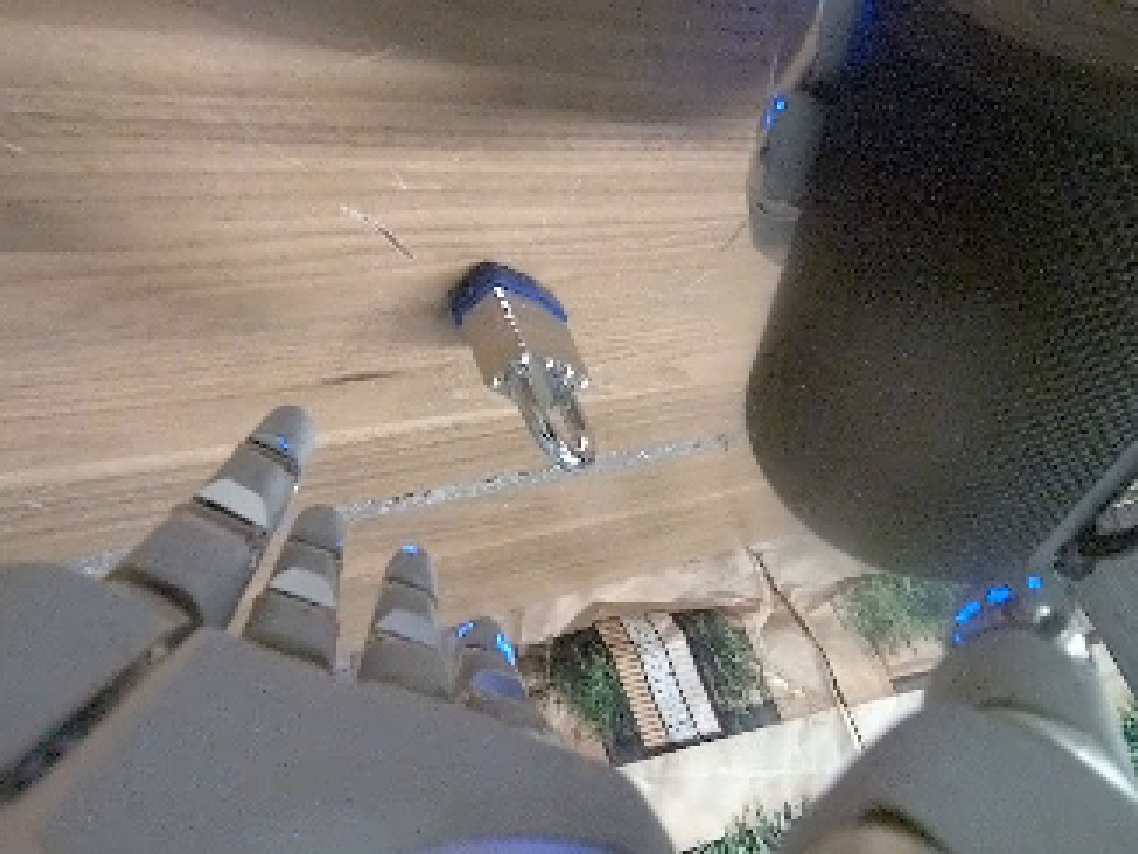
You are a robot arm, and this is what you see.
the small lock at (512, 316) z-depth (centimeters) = 28.5
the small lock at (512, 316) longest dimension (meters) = 0.079
